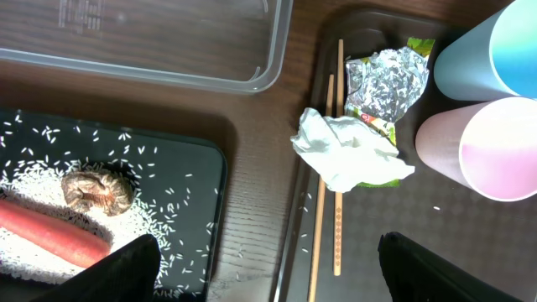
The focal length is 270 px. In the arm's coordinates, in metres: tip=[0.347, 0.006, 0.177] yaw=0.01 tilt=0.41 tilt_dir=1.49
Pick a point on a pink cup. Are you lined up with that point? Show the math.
Pink cup: at (482, 154)
Spot straight below the gripper: (262, 175)
Gap right in the picture ≈ 0.187 m
Gap up in the picture ≈ 0.026 m
Picture right, in the arm's axes = (cos(yaw), sin(yaw)) = (cos(0.01), sin(0.01)) = (1.000, 0.010)
Picture up, in the arm's axes = (-sin(yaw), cos(yaw)) = (-0.010, 1.000)
Move = gap right * picture right + gap up * picture up = 0.187 * (1.000, 0.010) + 0.026 * (-0.010, 1.000) = (0.187, 0.028) m
Goal = tip + move = (0.347, 0.006) + (0.187, 0.028) = (0.534, 0.034) m
Distance to move = sqrt(0.187^2 + 0.028^2) = 0.189 m
Lined up (within 0.02 m)? 0.189 >= 0.02, so no
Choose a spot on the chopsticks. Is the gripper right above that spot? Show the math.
Chopsticks: at (337, 218)
Spot straight below the gripper: (262, 175)
Gap right in the picture ≈ 0.078 m
Gap up in the picture ≈ -0.043 m
Picture right, in the arm's axes = (cos(yaw), sin(yaw)) = (cos(0.01), sin(0.01)) = (1.000, 0.010)
Picture up, in the arm's axes = (-sin(yaw), cos(yaw)) = (-0.010, 1.000)
Move = gap right * picture right + gap up * picture up = 0.078 * (1.000, 0.010) + (-0.043) * (-0.010, 1.000) = (0.078, -0.042) m
Goal = tip + move = (0.347, 0.006) + (0.078, -0.042) = (0.425, -0.036) m
Distance to move = sqrt(0.078^2 + (-0.042)^2) = 0.089 m
Lined up (within 0.02 m)? 0.089 >= 0.02, so no
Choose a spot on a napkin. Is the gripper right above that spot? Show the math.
Napkin: at (349, 154)
Spot straight below the gripper: (262, 175)
Gap right in the picture ≈ 0.077 m
Gap up in the picture ≈ 0.024 m
Picture right, in the arm's axes = (cos(yaw), sin(yaw)) = (cos(0.01), sin(0.01)) = (1.000, 0.010)
Picture up, in the arm's axes = (-sin(yaw), cos(yaw)) = (-0.010, 1.000)
Move = gap right * picture right + gap up * picture up = 0.077 * (1.000, 0.010) + 0.024 * (-0.010, 1.000) = (0.077, 0.025) m
Goal = tip + move = (0.347, 0.006) + (0.077, 0.025) = (0.424, 0.031) m
Distance to move = sqrt(0.077^2 + 0.025^2) = 0.081 m
Lined up (within 0.02 m)? 0.081 >= 0.02, so no
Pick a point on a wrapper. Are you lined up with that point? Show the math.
Wrapper: at (386, 80)
Spot straight below the gripper: (262, 175)
Gap right in the picture ≈ 0.112 m
Gap up in the picture ≈ 0.092 m
Picture right, in the arm's axes = (cos(yaw), sin(yaw)) = (cos(0.01), sin(0.01)) = (1.000, 0.010)
Picture up, in the arm's axes = (-sin(yaw), cos(yaw)) = (-0.010, 1.000)
Move = gap right * picture right + gap up * picture up = 0.112 * (1.000, 0.010) + 0.092 * (-0.010, 1.000) = (0.111, 0.093) m
Goal = tip + move = (0.347, 0.006) + (0.111, 0.093) = (0.458, 0.099) m
Distance to move = sqrt(0.111^2 + 0.093^2) = 0.145 m
Lined up (within 0.02 m)? 0.145 >= 0.02, so no
